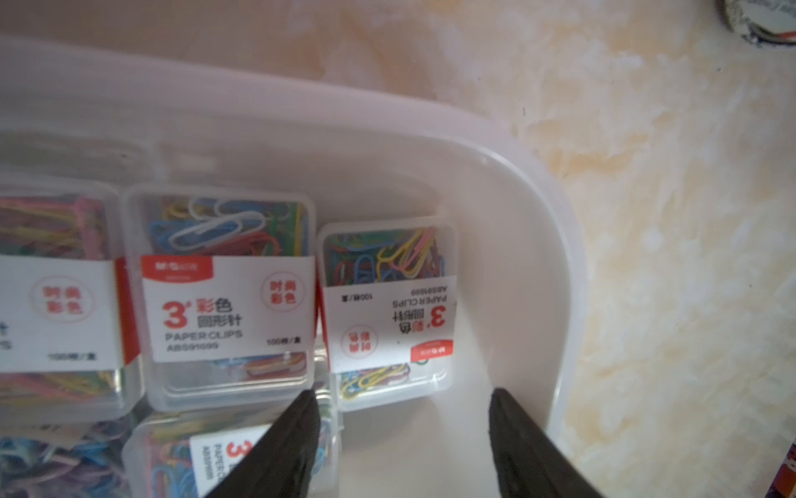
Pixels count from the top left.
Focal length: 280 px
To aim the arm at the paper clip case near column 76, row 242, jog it 0.088m left and 0.055m up.
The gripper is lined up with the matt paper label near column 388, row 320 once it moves 0.005m left and 0.019m up.
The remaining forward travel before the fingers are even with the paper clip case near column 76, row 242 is 0.006m.
